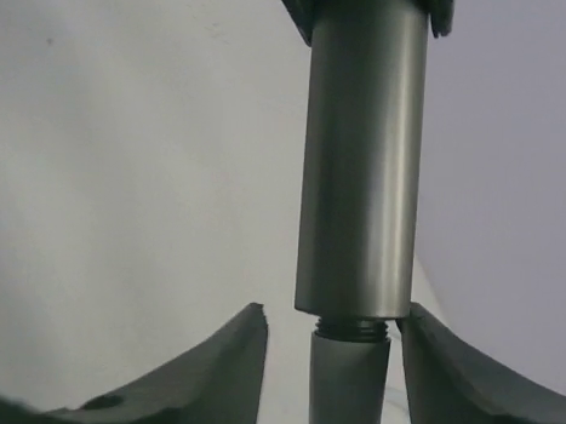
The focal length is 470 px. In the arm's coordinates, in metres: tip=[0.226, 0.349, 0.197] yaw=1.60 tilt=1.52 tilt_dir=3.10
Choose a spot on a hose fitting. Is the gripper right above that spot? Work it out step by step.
Hose fitting: at (347, 382)
Spot straight below the gripper: (331, 306)
Offset right in the picture ~ -0.004 m
Offset up in the picture ~ -0.027 m
Picture right, in the arm's axes = (cos(yaw), sin(yaw)) = (cos(1.60), sin(1.60)) = (-0.029, 1.000)
Picture up, in the arm's axes = (-sin(yaw), cos(yaw)) = (-1.000, -0.029)
Move = offset right * picture right + offset up * picture up = -0.004 * (-0.029, 1.000) + (-0.027) * (-1.000, -0.029) = (0.027, -0.003) m
Goal = tip + move = (0.226, 0.349) + (0.027, -0.003) = (0.253, 0.346) m
Distance to move = sqrt(0.027**2 + (-0.003)**2) = 0.027 m
Lined up (within 0.02 m)? 0.027 >= 0.02, so no
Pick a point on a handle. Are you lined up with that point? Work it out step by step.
Handle: at (360, 153)
Spot straight below the gripper: (331, 306)
Offset right in the picture ~ -0.030 m (measured in the arm's xy plane; from this camera angle, the point appears right of the landing spot)
Offset up in the picture ~ 0.022 m
Picture right, in the arm's axes = (cos(yaw), sin(yaw)) = (cos(1.60), sin(1.60)) = (-0.029, 1.000)
Picture up, in the arm's axes = (-sin(yaw), cos(yaw)) = (-1.000, -0.029)
Move = offset right * picture right + offset up * picture up = -0.030 * (-0.029, 1.000) + 0.022 * (-1.000, -0.029) = (-0.021, -0.031) m
Goal = tip + move = (0.226, 0.349) + (-0.021, -0.031) = (0.205, 0.318) m
Distance to move = sqrt((-0.021)**2 + (-0.031)**2) = 0.037 m
Lined up (within 0.02 m)? 0.037 >= 0.02, so no
